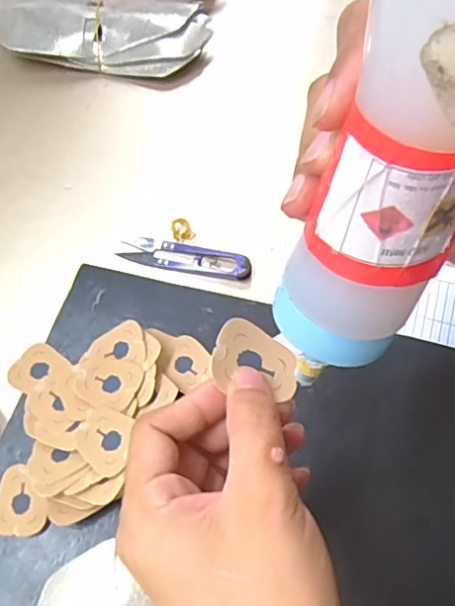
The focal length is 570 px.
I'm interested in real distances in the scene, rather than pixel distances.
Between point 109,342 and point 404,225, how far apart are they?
26.0 centimetres

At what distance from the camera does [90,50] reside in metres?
0.494

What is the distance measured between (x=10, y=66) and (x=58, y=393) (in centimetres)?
32.0

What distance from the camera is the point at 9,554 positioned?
33.0 centimetres

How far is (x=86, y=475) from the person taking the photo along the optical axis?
12.70 inches

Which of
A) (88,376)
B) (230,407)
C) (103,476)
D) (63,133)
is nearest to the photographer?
(230,407)

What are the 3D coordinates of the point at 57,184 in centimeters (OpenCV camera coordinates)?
(-13.6, -9.5, 45.9)

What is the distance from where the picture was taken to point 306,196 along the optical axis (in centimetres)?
17.6

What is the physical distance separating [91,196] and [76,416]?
19.0 centimetres

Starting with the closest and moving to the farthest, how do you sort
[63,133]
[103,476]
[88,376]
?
[103,476] < [88,376] < [63,133]

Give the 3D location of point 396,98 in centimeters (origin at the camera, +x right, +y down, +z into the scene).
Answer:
(3.7, -4.5, 12.4)

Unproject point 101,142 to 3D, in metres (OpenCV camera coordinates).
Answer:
(-0.105, -0.134, 0.475)

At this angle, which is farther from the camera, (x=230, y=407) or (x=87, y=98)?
(x=87, y=98)

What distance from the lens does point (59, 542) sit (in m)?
0.330

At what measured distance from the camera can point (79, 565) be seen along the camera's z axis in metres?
0.304

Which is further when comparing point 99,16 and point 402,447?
point 99,16

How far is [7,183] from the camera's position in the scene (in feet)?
1.509

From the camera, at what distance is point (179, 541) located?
0.188 meters

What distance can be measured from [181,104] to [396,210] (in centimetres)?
38.5

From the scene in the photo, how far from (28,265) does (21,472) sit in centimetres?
15.5

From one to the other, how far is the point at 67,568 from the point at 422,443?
0.694 ft

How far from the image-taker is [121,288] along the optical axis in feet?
1.292

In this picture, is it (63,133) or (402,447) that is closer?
(402,447)
